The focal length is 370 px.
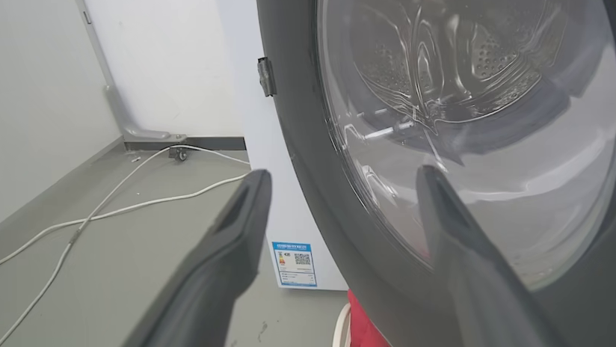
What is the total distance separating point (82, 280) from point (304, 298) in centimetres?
50.7

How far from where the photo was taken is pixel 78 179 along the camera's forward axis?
123.5cm

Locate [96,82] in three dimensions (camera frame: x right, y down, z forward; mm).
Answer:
(-646, -281, 1199)

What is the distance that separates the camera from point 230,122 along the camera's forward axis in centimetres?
123.0

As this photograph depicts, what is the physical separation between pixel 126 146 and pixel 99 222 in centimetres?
37.6

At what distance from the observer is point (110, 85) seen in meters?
1.24

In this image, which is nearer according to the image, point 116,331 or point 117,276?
point 116,331

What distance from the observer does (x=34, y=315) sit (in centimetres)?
80.8

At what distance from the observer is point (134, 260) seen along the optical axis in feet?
2.96

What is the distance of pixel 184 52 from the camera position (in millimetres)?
1136

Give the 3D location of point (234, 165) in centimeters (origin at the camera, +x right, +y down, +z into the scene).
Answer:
(-23.2, -2.6, 121.5)

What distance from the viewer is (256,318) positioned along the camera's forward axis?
2.310 feet

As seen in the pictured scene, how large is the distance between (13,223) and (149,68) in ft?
1.79

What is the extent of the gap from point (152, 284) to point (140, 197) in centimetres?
37.7

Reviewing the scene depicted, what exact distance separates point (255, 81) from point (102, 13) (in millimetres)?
909

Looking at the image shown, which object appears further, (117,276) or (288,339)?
(117,276)

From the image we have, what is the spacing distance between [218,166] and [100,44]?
1.685 feet

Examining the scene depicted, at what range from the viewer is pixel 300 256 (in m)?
0.66

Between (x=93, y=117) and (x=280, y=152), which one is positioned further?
(x=93, y=117)

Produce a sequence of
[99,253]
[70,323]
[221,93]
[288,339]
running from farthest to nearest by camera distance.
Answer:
[221,93]
[99,253]
[70,323]
[288,339]

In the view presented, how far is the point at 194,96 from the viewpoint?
1.22 meters

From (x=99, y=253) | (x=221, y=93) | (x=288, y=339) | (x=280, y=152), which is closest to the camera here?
(x=280, y=152)

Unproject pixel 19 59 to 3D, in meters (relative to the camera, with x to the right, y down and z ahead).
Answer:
(-0.707, -0.282, 0.964)
